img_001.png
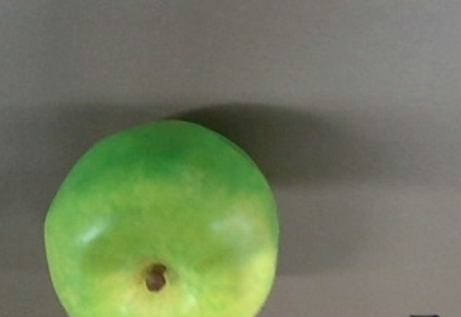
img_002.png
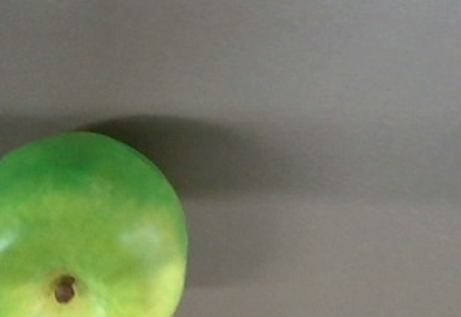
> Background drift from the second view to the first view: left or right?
right
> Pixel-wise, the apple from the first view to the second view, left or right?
left
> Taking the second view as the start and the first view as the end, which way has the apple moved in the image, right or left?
right
